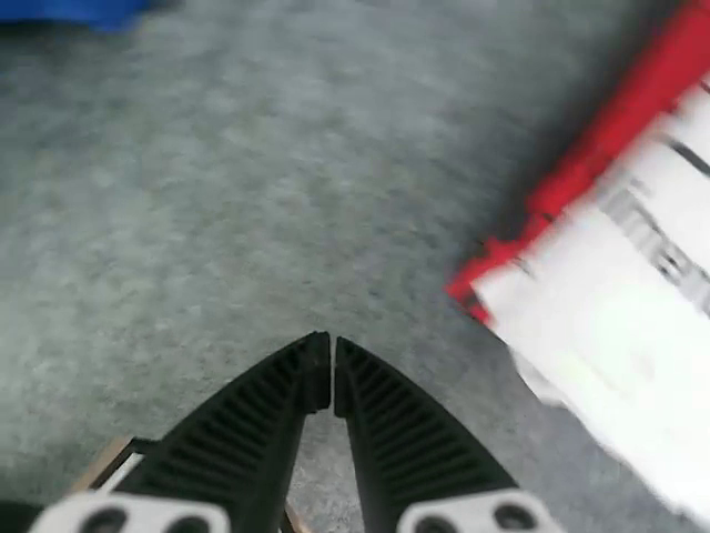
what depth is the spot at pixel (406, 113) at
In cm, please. 22.5 cm
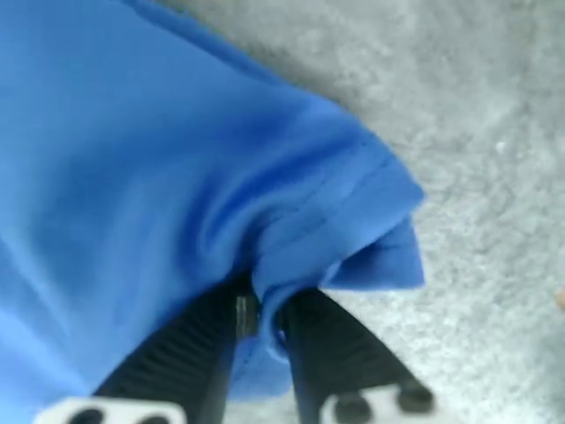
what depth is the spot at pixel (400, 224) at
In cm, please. 10.9 cm
